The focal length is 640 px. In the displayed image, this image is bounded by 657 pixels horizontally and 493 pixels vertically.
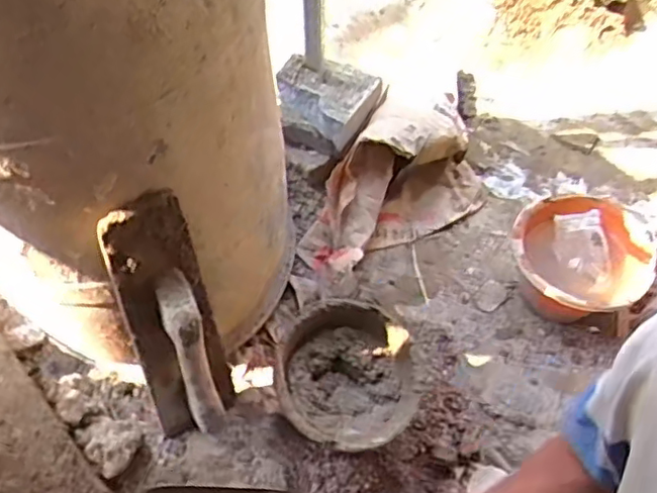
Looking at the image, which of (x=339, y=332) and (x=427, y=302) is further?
(x=427, y=302)

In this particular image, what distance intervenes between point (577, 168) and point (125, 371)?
1.078 m

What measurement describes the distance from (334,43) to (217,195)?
92.1 cm

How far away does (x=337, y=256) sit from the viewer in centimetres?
124.4

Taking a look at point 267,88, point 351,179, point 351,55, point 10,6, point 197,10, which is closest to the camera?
point 10,6

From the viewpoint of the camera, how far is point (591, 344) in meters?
1.219

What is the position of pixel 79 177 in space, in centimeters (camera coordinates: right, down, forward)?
(-28.3, -7.9, 73.0)

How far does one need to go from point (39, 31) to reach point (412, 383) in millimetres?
759

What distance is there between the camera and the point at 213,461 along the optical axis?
1078 mm

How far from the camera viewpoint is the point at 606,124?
5.129 feet

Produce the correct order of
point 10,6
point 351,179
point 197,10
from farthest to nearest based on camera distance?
1. point 351,179
2. point 197,10
3. point 10,6

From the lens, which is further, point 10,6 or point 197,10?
point 197,10

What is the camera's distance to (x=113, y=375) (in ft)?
3.707

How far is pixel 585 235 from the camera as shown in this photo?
118.0 cm

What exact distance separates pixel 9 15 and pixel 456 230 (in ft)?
3.268

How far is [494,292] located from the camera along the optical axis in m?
1.290

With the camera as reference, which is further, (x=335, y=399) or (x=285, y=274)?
(x=285, y=274)

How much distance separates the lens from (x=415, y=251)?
1.346 metres

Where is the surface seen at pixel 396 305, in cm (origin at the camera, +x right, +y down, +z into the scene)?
(13.5, 11.7, 126.9)

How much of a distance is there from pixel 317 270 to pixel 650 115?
3.079 ft

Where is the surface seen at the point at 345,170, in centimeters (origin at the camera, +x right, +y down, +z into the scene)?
(3.3, -15.0, 126.8)

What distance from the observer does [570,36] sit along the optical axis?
5.637ft

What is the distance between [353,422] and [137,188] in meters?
0.533
